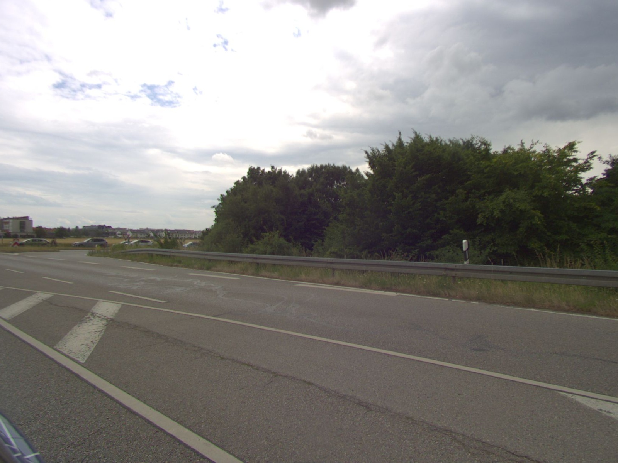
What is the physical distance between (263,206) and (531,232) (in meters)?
15.4

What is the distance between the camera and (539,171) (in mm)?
15273

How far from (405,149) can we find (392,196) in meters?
4.51

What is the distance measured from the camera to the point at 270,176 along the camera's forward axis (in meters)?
41.7

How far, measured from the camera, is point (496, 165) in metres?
16.3

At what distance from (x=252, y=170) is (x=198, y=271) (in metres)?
27.3

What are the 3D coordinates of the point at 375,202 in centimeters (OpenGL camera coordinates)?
(302, 128, -1757)

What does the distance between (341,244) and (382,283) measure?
934 cm

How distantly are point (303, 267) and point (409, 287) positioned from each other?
562 centimetres

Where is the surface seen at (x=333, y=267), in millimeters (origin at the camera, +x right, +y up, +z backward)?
(768, -1094, -12096)

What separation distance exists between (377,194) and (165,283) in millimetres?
10058

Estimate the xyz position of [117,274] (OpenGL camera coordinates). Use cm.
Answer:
(-767, -168, -1542)

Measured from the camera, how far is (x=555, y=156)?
49.2 feet

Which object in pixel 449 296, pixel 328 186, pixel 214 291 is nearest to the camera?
pixel 449 296

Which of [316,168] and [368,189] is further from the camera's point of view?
[316,168]

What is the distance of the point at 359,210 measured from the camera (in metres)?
18.7

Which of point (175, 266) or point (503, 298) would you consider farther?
point (175, 266)

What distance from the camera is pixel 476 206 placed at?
16.7m

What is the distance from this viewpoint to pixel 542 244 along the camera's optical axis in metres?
15.1

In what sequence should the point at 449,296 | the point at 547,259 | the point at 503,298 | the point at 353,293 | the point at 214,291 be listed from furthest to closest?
the point at 547,259, the point at 214,291, the point at 353,293, the point at 449,296, the point at 503,298

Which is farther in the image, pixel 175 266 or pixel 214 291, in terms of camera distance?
pixel 175 266

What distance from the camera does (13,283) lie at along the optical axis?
12848mm

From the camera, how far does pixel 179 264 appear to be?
1997 centimetres
